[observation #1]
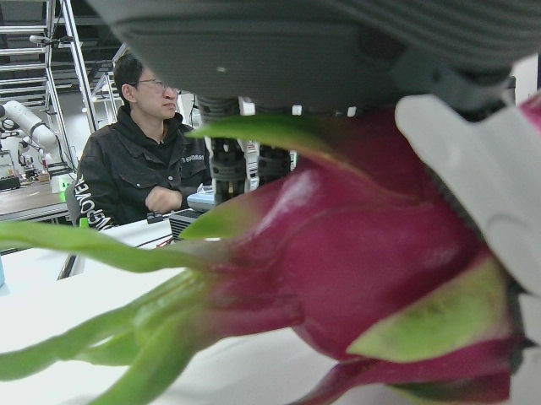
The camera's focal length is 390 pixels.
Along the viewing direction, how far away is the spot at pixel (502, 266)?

roughly 3.4 in

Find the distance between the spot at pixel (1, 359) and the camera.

roughly 5.5 in

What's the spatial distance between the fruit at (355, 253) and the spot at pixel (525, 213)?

roughly 1.5 in

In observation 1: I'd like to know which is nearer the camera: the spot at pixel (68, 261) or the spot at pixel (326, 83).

the spot at pixel (326, 83)

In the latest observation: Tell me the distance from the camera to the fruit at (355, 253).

roughly 3.8 in

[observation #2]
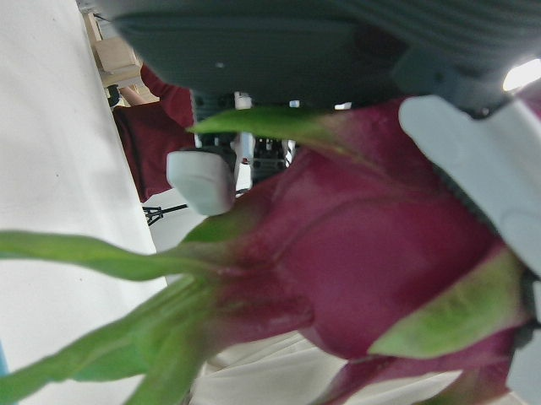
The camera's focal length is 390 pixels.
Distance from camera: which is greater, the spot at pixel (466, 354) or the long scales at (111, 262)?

the long scales at (111, 262)

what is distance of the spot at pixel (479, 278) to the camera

roughly 3.5 in

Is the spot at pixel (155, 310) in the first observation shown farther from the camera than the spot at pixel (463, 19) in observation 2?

yes

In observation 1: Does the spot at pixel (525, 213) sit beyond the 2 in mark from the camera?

yes

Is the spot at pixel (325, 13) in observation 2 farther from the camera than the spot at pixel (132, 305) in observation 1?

no

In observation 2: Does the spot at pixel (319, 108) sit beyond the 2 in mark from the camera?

yes

